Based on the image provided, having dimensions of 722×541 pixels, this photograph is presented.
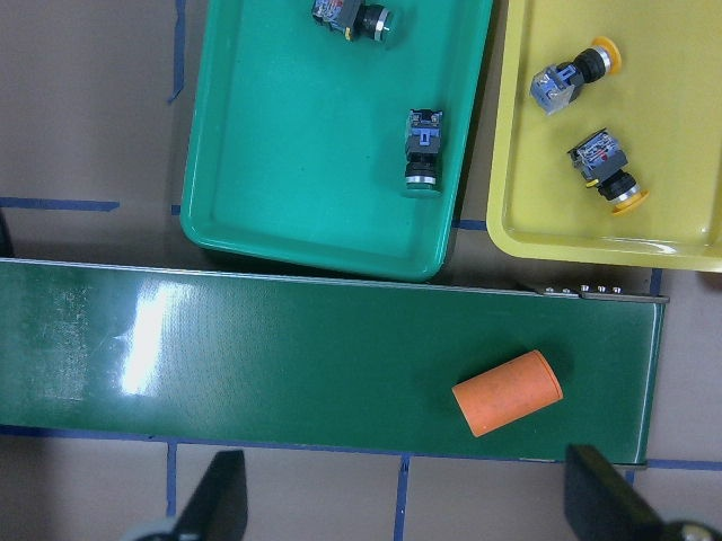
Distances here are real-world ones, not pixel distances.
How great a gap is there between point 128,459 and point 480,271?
0.417 meters

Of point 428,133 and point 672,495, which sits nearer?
point 428,133

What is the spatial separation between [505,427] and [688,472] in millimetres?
237

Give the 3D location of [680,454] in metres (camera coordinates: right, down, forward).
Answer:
(0.328, 0.197, 0.544)

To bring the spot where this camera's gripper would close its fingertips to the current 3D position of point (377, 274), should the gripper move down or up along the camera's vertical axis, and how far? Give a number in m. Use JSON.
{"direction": "up", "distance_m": 0.053}

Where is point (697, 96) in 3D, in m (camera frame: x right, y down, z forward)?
(0.318, -0.165, 0.499)

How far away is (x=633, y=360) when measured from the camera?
1.522 ft

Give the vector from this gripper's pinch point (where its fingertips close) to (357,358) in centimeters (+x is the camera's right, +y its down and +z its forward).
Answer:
(-2.0, 2.2, 30.6)

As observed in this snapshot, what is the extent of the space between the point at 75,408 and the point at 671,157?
61.0cm

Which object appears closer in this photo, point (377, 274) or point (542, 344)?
point (542, 344)

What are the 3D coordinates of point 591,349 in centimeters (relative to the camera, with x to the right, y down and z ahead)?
(19.9, 7.4, 46.4)

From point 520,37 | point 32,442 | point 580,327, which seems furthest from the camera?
point 32,442

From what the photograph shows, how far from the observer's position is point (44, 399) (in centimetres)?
46.9

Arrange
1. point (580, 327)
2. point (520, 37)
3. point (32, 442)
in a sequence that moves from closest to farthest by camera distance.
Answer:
1. point (580, 327)
2. point (520, 37)
3. point (32, 442)

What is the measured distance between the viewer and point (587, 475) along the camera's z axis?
13.1 cm

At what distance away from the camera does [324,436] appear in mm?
472

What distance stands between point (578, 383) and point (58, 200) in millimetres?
530

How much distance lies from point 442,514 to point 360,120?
0.417 metres

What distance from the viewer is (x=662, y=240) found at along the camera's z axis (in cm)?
51.8

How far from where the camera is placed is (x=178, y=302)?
460 millimetres

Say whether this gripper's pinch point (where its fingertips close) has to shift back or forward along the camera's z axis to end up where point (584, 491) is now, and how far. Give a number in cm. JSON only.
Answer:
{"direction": "back", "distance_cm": 2.7}

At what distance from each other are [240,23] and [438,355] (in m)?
0.362

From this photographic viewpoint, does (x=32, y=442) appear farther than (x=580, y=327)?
Yes

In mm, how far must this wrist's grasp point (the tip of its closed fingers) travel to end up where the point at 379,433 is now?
325

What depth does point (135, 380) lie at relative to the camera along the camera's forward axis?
46.7cm

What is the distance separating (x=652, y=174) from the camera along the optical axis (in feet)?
1.674

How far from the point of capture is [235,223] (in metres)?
0.517
